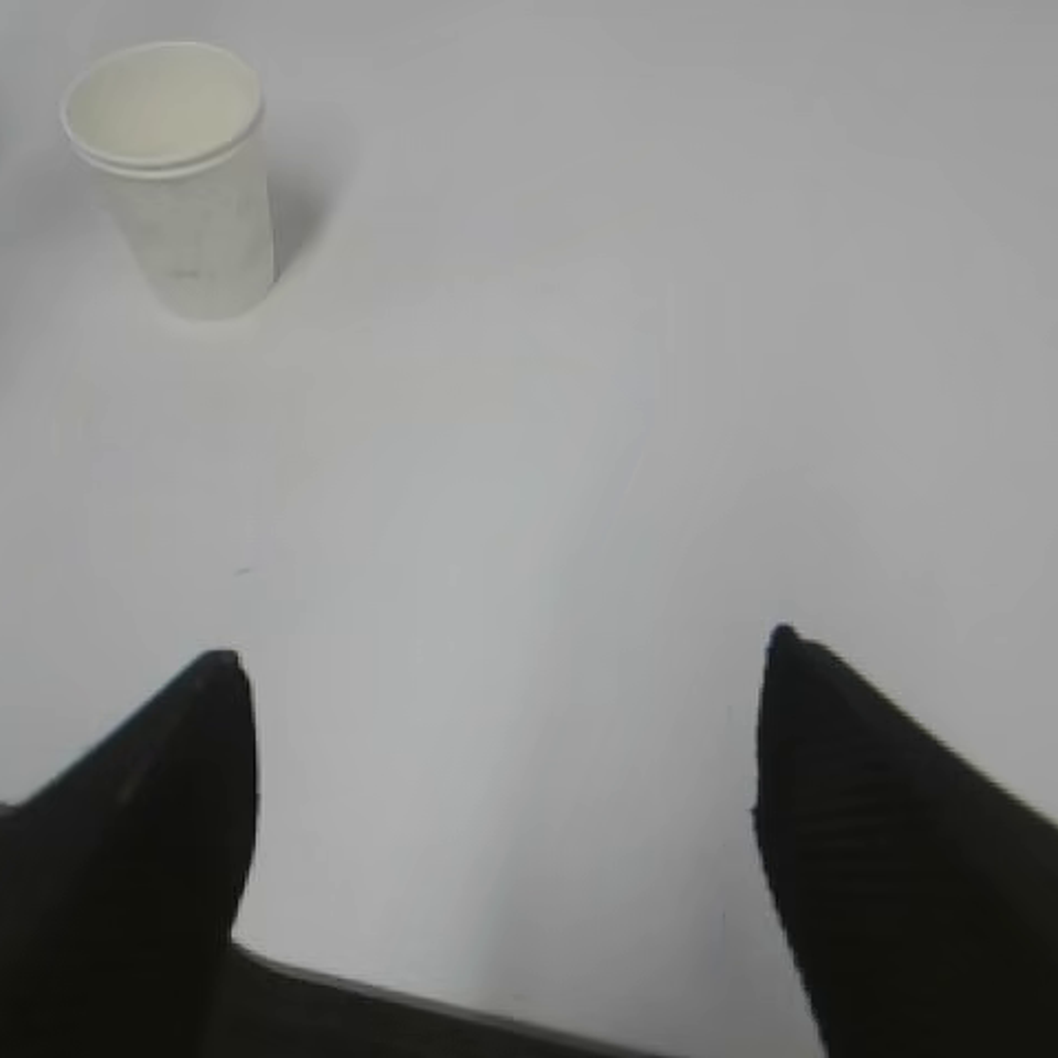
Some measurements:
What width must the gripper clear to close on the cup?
62 mm
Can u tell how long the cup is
105 mm
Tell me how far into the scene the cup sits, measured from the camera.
390 mm
